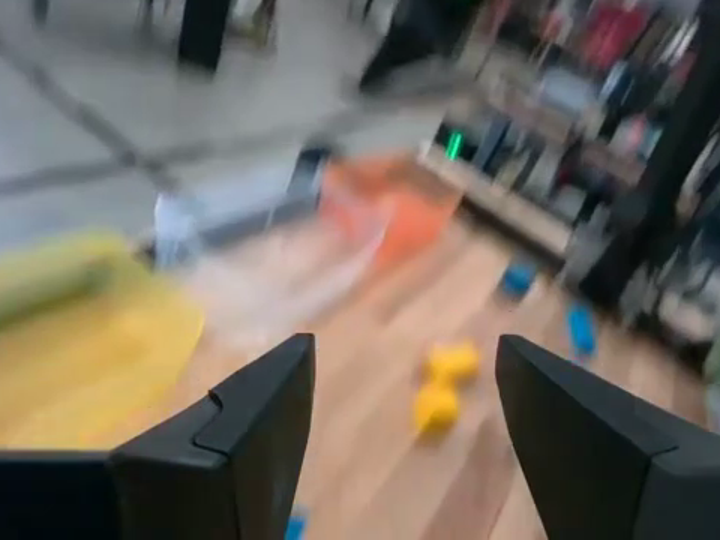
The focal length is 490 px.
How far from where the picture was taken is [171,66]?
3.135 metres

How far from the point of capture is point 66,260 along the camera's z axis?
0.365 meters

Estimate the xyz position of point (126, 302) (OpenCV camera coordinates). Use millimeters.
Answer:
(-184, 26, 385)

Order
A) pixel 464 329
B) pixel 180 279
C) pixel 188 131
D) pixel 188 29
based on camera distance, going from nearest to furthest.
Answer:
1. pixel 180 279
2. pixel 464 329
3. pixel 188 131
4. pixel 188 29

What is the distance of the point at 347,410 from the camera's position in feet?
1.330

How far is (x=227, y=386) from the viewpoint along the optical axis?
0.254 ft

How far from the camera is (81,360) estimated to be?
35.5cm

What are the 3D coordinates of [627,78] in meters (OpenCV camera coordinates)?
(1.037, -0.740, 1.851)

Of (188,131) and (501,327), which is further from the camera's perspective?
(188,131)

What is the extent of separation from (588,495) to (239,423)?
0.172 feet

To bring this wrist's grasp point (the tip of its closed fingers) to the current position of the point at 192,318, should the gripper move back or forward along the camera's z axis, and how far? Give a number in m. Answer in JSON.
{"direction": "forward", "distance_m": 0.235}

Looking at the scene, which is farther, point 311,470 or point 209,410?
point 311,470

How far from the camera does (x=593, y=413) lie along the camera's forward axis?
70 millimetres

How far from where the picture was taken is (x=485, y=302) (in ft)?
2.008

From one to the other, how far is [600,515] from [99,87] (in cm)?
303.5

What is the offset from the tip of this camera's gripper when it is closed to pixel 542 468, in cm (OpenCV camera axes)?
(2.0, 1.5, -2.4)

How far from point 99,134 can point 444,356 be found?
89.48 inches

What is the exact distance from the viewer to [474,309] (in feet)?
1.931

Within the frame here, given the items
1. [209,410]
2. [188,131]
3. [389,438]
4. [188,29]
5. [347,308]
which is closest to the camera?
[209,410]

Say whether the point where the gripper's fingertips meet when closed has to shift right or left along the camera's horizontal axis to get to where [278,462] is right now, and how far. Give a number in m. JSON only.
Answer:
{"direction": "left", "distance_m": 0.025}

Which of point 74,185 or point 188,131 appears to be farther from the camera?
point 188,131

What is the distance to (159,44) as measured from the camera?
10.975ft

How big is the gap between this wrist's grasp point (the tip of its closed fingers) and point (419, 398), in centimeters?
32.9

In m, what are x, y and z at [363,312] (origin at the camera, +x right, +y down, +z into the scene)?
(0.004, 0.045, 0.512)

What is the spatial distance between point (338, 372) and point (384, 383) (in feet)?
0.147

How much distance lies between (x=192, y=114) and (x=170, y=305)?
2.635 m

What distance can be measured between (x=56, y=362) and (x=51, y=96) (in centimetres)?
250.8
